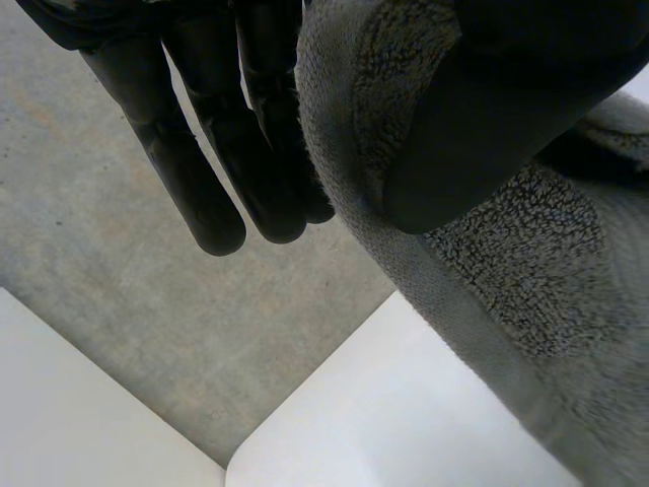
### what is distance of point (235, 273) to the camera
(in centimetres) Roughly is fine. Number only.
67

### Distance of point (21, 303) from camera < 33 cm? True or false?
False

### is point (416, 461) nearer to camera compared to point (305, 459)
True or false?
True

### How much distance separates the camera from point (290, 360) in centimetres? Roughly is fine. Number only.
71

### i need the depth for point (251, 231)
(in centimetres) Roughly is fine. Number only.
67

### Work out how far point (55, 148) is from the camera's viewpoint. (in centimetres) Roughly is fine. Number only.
59

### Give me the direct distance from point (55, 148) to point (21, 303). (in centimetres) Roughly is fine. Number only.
24

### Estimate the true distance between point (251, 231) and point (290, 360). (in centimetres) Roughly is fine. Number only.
24

